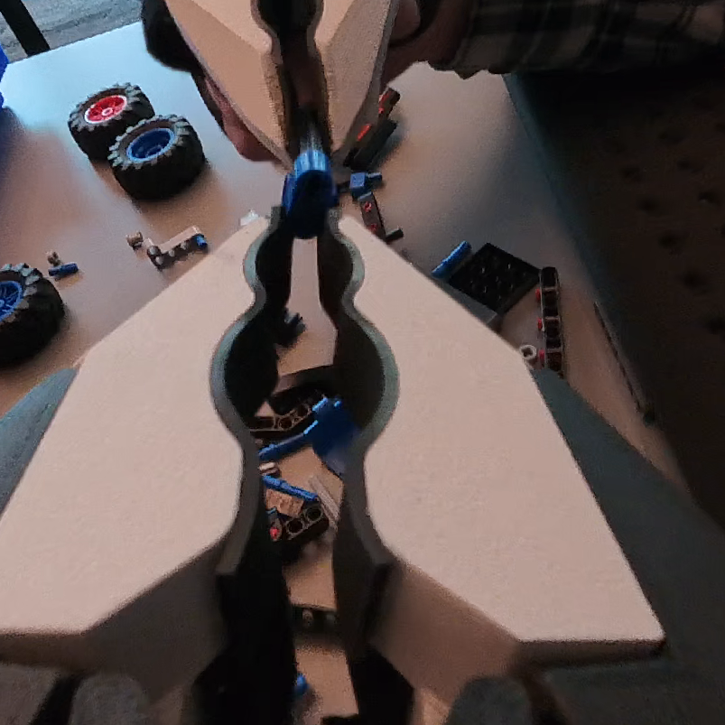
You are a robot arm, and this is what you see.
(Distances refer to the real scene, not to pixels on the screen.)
<question>Estimate the distance that separates pixel (x=629, y=199) and pixel (x=449, y=304).</question>
<answer>Approx. 22.9 centimeters</answer>
<question>How far off is pixel (x=650, y=258) from whoever took this picture?</question>
<answer>Approx. 28.7 centimeters</answer>
<question>If I'm looking through this camera, how far away is pixel (x=126, y=536)?</question>
<answer>Approx. 7.3 centimeters</answer>
<question>Find the distance between pixel (x=629, y=199) and the camera.</question>
<answer>Approx. 30.7 centimeters</answer>
<question>How far is pixel (x=449, y=304) from me, looking through this camera?</question>
<answer>Approx. 10.9 centimeters</answer>
